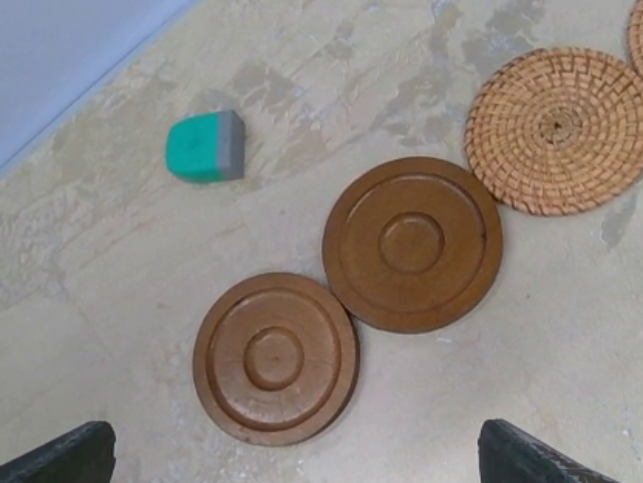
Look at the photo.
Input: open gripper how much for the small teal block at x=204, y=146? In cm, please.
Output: It measures about 5.4 cm.
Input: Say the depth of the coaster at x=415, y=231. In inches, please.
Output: I'd say 14.5 in.
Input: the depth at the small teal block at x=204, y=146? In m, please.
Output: Close to 0.406 m.
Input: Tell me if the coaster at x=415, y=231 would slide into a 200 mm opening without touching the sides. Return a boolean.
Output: True
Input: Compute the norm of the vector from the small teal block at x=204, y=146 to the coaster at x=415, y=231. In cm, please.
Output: I get 15.6 cm.
